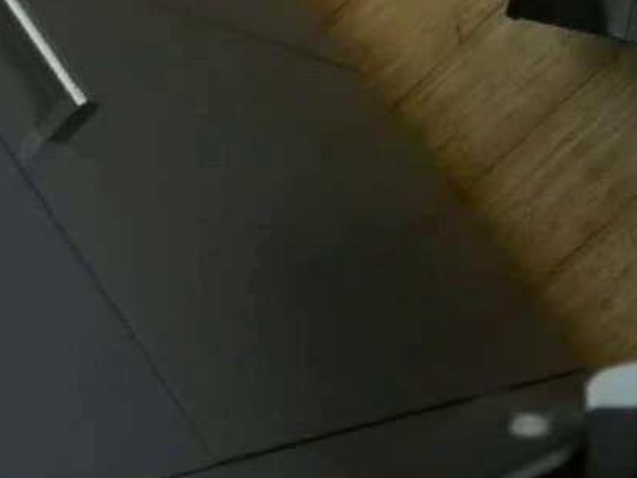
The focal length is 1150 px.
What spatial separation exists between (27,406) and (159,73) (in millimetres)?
428

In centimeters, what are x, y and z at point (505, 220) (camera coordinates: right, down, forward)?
(21.6, -2.1, 133.4)

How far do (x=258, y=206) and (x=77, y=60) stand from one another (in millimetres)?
157

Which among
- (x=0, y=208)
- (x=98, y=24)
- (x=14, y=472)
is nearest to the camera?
(x=14, y=472)

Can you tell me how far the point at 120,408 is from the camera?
579 millimetres

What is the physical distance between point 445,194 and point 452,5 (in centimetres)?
24.9

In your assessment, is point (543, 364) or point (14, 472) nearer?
point (14, 472)

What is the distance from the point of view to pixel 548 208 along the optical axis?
1307 mm

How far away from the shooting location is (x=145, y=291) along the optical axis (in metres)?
0.673

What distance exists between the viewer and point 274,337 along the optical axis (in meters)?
0.745

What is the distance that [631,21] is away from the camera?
1191mm

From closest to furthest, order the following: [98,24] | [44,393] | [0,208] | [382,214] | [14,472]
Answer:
[14,472] < [44,393] < [0,208] < [98,24] < [382,214]

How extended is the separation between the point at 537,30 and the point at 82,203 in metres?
0.771

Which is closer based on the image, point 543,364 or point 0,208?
point 0,208

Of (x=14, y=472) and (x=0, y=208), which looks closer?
(x=14, y=472)

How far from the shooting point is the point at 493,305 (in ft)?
3.726

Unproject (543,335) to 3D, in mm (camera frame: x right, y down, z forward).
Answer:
(232, 101, 1185)

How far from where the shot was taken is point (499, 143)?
1343 millimetres

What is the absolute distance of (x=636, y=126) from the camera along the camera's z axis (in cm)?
125.7

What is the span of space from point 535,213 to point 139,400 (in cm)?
80.0

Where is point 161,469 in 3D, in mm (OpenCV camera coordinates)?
(-70, 107, 567)

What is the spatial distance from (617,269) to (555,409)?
1.177 meters

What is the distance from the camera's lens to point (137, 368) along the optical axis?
2.009ft
